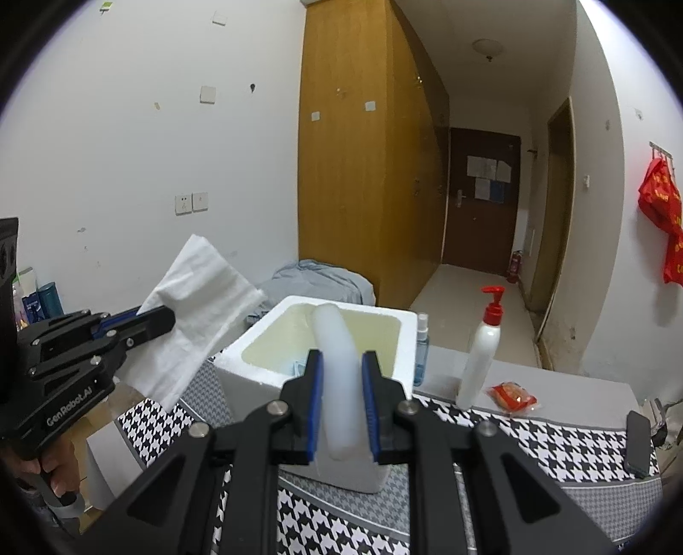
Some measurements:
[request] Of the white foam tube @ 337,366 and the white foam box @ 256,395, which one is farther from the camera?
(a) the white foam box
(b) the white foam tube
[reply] (a) the white foam box
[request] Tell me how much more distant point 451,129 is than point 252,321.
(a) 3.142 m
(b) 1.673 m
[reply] (b) 1.673 m
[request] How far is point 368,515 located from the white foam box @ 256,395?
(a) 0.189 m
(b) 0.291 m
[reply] (a) 0.189 m
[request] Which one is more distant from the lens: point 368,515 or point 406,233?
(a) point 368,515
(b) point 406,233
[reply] (b) point 406,233
